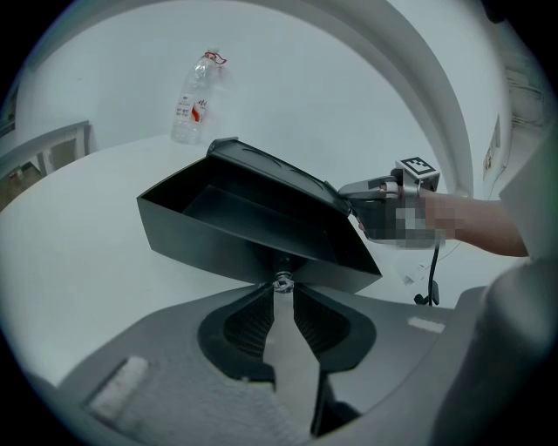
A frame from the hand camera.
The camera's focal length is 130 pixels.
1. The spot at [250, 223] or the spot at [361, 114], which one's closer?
The spot at [250, 223].
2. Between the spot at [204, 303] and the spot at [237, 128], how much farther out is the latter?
~30.1cm.
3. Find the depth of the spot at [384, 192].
~17.9cm.
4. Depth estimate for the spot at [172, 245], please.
~10.5cm.
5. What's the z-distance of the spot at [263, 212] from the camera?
~21.6cm.
